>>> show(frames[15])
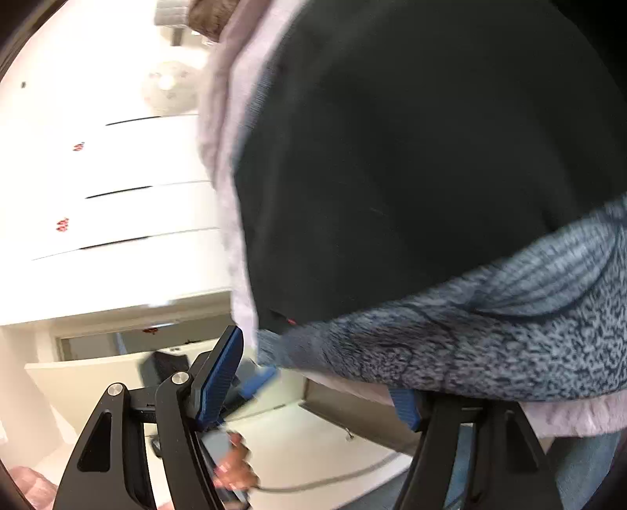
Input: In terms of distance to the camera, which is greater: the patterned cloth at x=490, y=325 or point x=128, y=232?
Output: point x=128, y=232
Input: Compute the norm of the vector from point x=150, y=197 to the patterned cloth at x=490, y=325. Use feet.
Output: 5.3 ft
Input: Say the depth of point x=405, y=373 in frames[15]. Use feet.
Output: 0.3 ft
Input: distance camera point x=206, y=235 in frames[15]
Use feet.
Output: 4.4 ft
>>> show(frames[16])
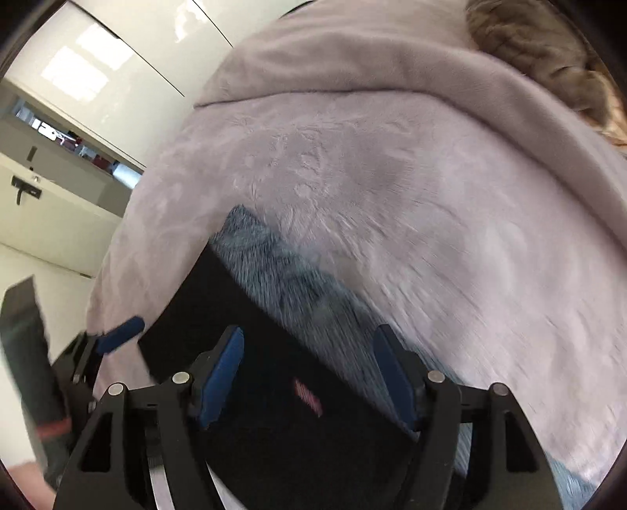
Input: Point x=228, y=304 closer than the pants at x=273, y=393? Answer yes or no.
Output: no
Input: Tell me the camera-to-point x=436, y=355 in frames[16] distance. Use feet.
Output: 0.5 ft
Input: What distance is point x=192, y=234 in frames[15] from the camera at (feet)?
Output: 4.2 ft
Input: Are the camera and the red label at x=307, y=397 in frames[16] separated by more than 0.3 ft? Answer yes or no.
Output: yes
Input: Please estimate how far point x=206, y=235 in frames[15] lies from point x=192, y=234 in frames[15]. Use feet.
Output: 0.3 ft
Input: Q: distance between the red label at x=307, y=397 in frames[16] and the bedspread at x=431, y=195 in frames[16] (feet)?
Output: 0.6 ft
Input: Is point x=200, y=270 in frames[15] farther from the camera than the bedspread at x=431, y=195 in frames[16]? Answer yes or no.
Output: yes
